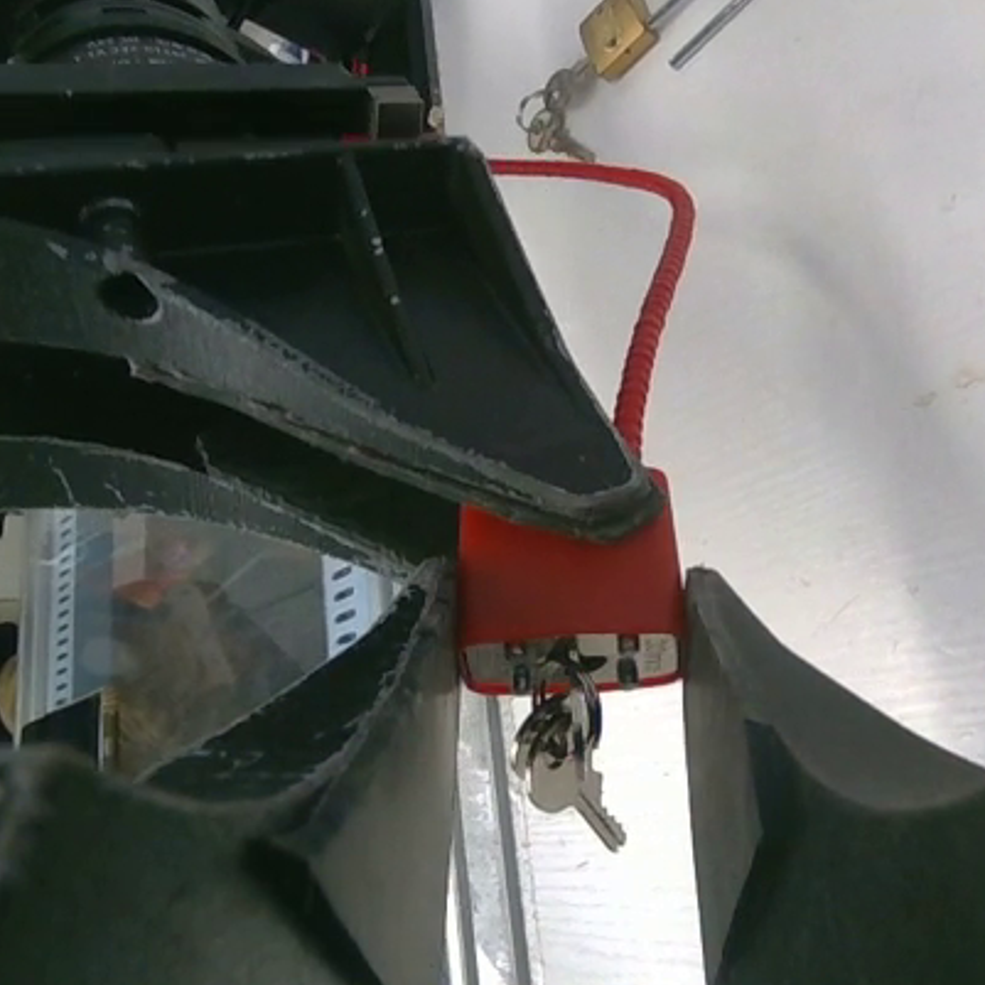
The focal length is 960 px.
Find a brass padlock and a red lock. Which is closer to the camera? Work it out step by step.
Brass padlock: at (620, 35), depth: about 37.2 cm
Red lock: at (539, 590), depth: about 13.7 cm
Depths: 13.7 < 37.2
Closer to the camera: red lock
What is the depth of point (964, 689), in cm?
26.0
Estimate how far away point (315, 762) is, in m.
0.07
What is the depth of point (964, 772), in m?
0.07
